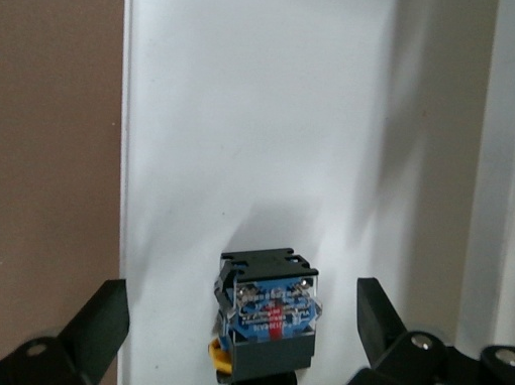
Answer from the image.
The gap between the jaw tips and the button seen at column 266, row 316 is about 2.2 centimeters.
